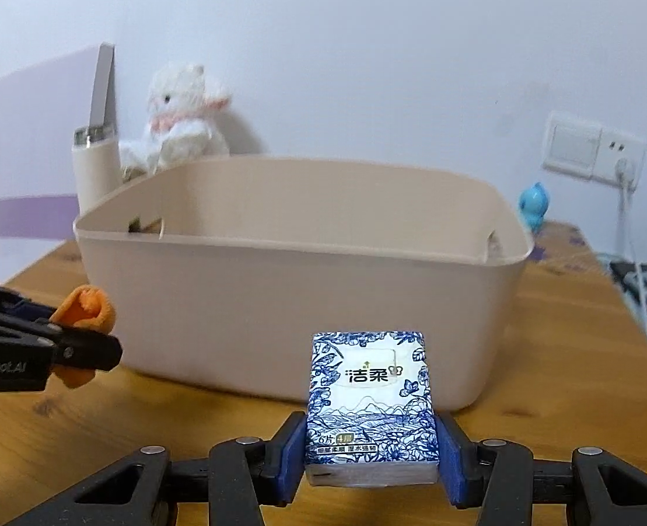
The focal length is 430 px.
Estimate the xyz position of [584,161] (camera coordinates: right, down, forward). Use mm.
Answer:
(414, -180, 605)

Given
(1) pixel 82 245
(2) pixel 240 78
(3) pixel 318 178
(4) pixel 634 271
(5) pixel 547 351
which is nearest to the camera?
(1) pixel 82 245

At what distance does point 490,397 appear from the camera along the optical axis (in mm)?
288

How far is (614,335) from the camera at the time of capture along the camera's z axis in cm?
35.6

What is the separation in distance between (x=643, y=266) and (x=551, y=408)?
19.90 inches

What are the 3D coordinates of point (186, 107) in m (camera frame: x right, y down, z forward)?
(-0.218, -0.248, 0.635)

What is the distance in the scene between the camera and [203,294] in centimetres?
24.0

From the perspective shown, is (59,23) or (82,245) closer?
(82,245)

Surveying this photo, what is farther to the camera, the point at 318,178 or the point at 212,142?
the point at 212,142

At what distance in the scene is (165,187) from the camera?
389mm

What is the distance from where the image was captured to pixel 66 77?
71.5cm

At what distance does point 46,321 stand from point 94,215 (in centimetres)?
13.1

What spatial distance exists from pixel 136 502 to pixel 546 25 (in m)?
0.731

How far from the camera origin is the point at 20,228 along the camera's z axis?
0.821 m

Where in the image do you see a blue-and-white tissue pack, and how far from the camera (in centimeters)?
[370,398], 13.7 centimeters

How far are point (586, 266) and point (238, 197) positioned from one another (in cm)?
43.8

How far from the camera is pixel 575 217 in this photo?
0.650 metres

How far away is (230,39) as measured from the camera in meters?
0.676
